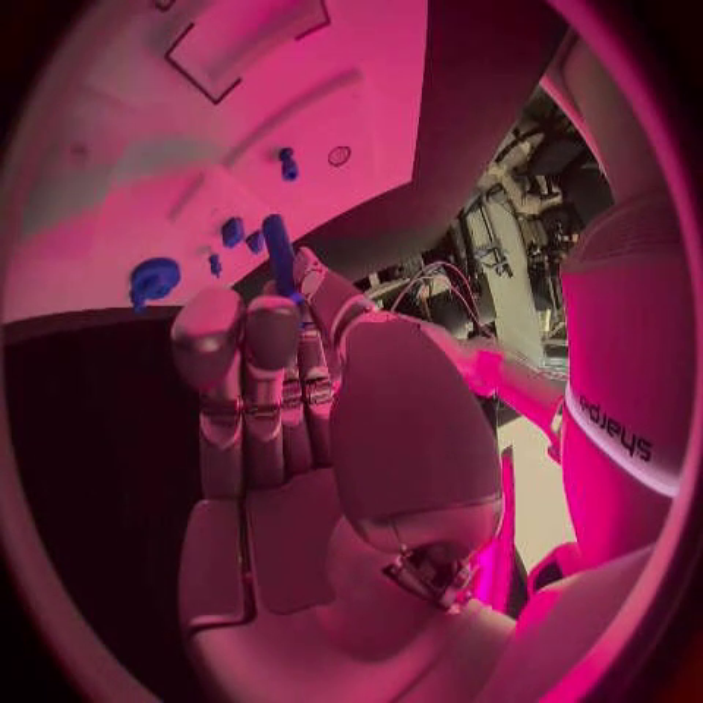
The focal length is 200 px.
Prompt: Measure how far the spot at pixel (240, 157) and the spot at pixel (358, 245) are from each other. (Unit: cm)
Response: 30.7cm

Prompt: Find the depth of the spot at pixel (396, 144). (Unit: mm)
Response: 156mm

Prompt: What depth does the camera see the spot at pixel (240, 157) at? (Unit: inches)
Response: 4.3in

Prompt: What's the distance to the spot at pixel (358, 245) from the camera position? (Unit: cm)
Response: 39.0cm

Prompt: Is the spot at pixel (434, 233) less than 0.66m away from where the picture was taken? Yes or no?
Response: yes

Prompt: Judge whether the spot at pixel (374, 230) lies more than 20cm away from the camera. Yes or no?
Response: yes

